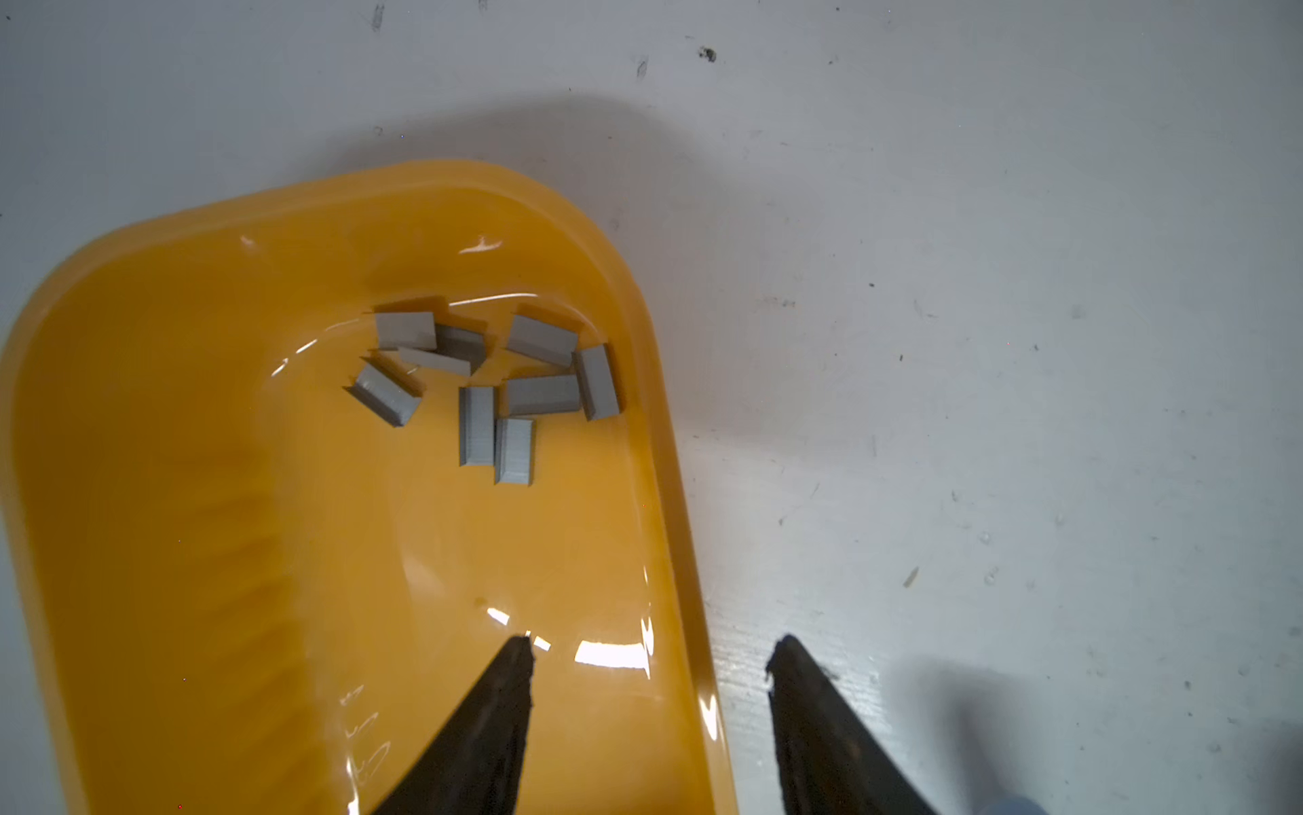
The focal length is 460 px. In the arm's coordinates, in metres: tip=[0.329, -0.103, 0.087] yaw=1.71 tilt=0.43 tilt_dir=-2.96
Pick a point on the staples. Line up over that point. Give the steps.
Staples: pixel (478, 428)
Spot straight below the gripper: (648, 536)
Gap right in the image ≈ -0.063 m
Gap up in the image ≈ 0.038 m
Image right, in the arm's axes = (cos(yaw), sin(yaw)) = (cos(1.71), sin(1.71)) = (-0.139, 0.990)
Image up, in the arm's axes = (-sin(yaw), cos(yaw)) = (-0.990, -0.139)
Move = gap right × image right + gap up × image up = -0.063 × (-0.139, 0.990) + 0.038 × (-0.990, -0.139) = (-0.029, -0.068) m
Target = tip + move = (0.329, -0.103) + (-0.029, -0.068) = (0.300, -0.171) m
Distance to move = √((-0.029)² + (-0.068)²) = 0.074 m
Already lined up (within 0.02 m)? 0.074 ≥ 0.02, so no
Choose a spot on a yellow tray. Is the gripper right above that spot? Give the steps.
Yellow tray: pixel (140, 493)
Spot straight below the gripper: (648, 536)
Gap right in the image ≈ -0.149 m
Gap up in the image ≈ 0.024 m
Image right, in the arm's axes = (cos(yaw), sin(yaw)) = (cos(1.71), sin(1.71)) = (-0.139, 0.990)
Image up, in the arm's axes = (-sin(yaw), cos(yaw)) = (-0.990, -0.139)
Move = gap right × image right + gap up × image up = -0.149 × (-0.139, 0.990) + 0.024 × (-0.990, -0.139) = (-0.003, -0.151) m
Target = tip + move = (0.329, -0.103) + (-0.003, -0.151) = (0.326, -0.254) m
Distance to move = √((-0.003)² + (-0.151)²) = 0.151 m
Lined up (within 0.02 m)? 0.151 ≥ 0.02, so no
